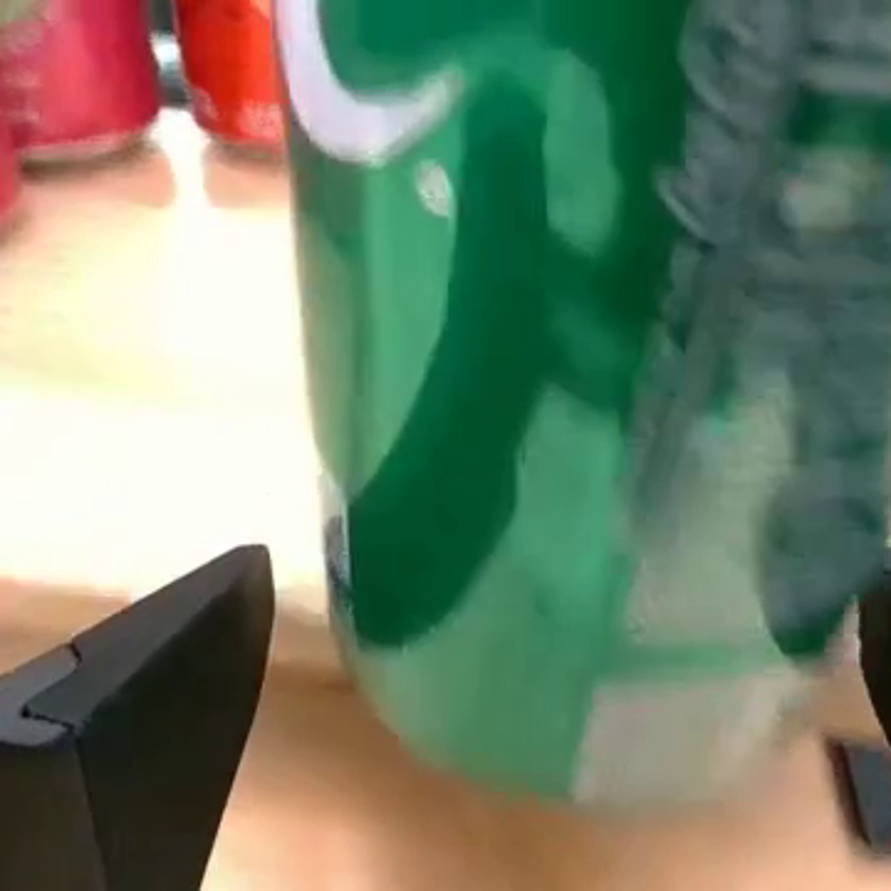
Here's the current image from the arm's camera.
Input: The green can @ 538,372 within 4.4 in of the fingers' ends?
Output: Yes.
